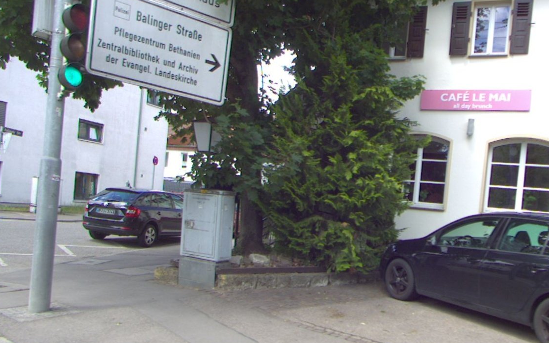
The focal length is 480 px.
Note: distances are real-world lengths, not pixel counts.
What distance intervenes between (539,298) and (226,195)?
4.31m

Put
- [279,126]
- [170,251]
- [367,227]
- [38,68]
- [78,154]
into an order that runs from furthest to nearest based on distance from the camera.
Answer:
[78,154] → [170,251] → [38,68] → [367,227] → [279,126]

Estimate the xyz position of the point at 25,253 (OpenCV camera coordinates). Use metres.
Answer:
(-4.99, 1.64, 10.64)

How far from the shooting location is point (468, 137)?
31.5 ft

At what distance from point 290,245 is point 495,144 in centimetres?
488

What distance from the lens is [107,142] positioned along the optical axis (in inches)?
1063

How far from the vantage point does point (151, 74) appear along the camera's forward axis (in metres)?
6.07

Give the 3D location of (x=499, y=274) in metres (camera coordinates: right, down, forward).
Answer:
(2.68, 1.16, 5.40)

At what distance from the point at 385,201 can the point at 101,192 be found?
71.6 feet

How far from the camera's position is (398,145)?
794 cm

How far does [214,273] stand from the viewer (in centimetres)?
696

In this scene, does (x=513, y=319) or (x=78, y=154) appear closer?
(x=513, y=319)

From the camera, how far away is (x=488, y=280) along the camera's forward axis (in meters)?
5.47

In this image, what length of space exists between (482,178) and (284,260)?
4.52 meters

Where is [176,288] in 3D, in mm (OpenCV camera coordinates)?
(-1397, 1636, 7173)

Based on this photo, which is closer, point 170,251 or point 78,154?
point 170,251

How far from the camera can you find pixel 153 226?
1367 cm

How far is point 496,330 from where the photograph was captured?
5.59 m

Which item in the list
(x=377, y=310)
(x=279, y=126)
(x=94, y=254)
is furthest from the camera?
(x=94, y=254)

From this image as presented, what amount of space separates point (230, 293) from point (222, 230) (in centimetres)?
88

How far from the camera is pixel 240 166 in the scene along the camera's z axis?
7.19 meters

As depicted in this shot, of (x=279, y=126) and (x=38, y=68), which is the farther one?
(x=38, y=68)

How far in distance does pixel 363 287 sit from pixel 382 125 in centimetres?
260
